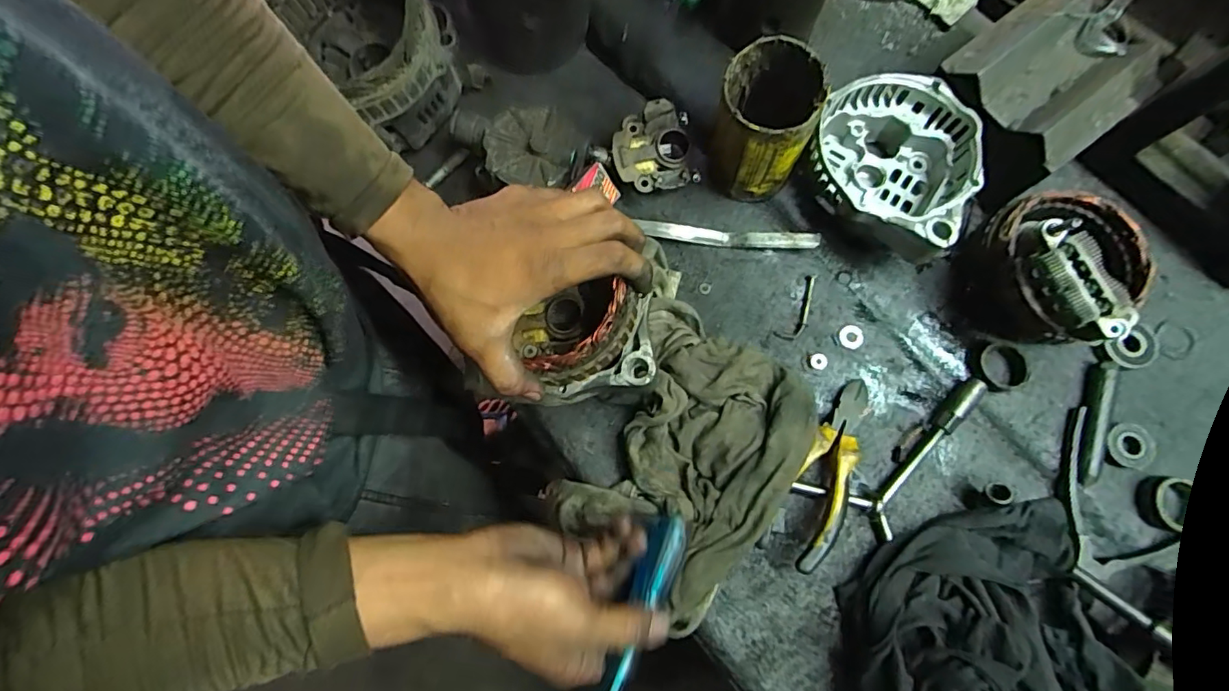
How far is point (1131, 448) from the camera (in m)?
0.409
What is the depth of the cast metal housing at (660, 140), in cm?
47.8
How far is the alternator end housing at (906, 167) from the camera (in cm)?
44.0
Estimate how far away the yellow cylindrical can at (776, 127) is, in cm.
43.3
